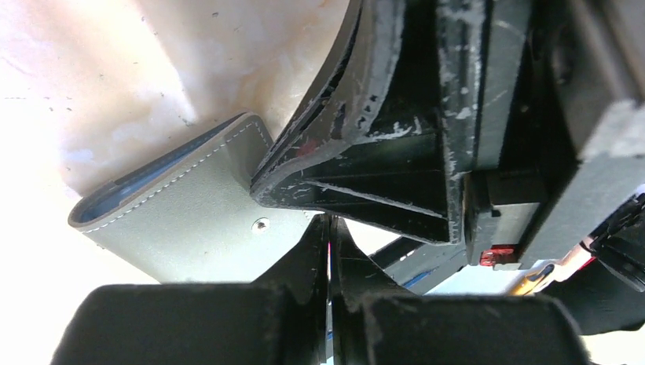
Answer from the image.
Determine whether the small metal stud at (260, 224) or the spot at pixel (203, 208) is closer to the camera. the spot at pixel (203, 208)
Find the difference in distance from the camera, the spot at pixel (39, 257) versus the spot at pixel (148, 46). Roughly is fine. 3 centimetres
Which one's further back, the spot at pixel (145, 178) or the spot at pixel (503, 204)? the spot at pixel (145, 178)
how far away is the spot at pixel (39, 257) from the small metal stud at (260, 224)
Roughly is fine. 9 centimetres
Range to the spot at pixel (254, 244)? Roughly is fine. 17 centimetres
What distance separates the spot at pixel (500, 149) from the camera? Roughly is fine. 6 centimetres
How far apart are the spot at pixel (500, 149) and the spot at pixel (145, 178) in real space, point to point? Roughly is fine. 12 centimetres
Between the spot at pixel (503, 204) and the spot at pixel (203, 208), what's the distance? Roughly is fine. 11 centimetres
